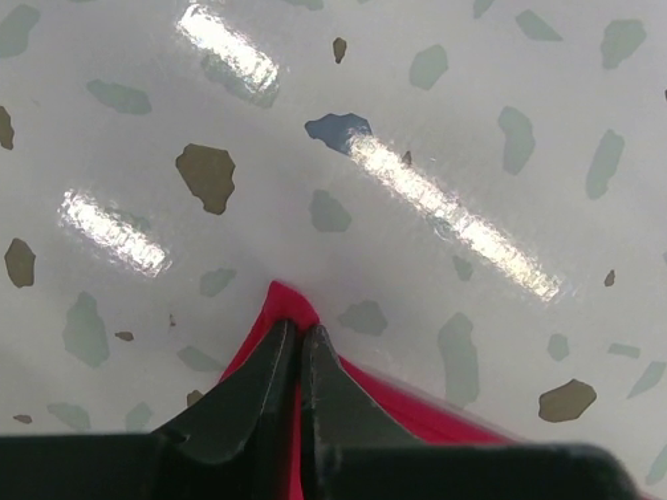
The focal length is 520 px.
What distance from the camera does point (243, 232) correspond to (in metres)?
0.144

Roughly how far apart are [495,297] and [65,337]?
126 mm

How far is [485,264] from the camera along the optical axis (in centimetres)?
15.1

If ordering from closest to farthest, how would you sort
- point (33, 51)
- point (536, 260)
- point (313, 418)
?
point (313, 418) → point (33, 51) → point (536, 260)

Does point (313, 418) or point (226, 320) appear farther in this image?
point (226, 320)

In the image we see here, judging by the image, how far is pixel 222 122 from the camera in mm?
137

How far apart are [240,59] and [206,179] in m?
0.033

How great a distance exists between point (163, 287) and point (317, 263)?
0.044m

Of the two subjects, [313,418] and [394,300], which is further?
[394,300]

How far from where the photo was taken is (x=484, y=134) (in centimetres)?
14.2

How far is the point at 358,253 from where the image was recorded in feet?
0.485

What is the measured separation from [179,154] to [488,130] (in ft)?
0.276

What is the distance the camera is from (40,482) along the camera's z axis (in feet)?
0.103

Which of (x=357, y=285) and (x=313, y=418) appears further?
(x=357, y=285)

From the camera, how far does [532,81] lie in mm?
139

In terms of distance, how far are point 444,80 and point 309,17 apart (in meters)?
0.039

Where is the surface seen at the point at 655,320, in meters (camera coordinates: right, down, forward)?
(0.100, 0.022, 0.159)

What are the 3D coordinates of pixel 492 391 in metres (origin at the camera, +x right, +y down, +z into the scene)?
(0.050, 0.044, 0.162)

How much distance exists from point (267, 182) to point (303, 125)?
0.018 m

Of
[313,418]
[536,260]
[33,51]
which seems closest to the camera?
[313,418]

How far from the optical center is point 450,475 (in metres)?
0.032

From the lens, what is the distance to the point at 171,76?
13.3 cm

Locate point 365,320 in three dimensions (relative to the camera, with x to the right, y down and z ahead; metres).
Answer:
(0.009, 0.021, 0.153)
